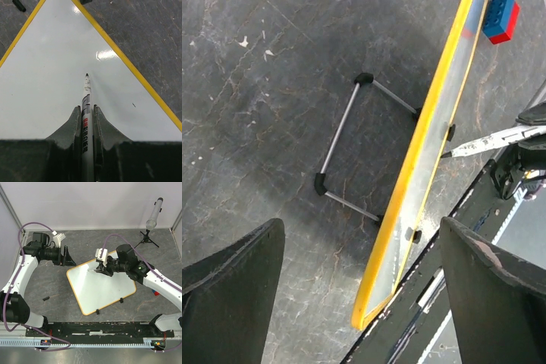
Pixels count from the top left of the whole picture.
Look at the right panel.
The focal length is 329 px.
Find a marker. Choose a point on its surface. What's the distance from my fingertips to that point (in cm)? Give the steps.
Where the fingertips would meet: at (360, 224), depth ≈ 14.9 cm
Marker: at (493, 139), depth ≈ 20.7 cm
Forward = object depth − fingertip depth = 20.7 − 14.9 = 5.8 cm
Right of the fingertips ≈ 8.3 cm
Down from the fingertips ≈ -4.6 cm
Straight-line distance = √(forward² + right² + down²) = √(5.8² + 8.3² + (-4.6)²) = 11.1 cm
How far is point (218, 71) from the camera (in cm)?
30.1
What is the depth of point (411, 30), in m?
0.44
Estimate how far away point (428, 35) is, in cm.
46.4
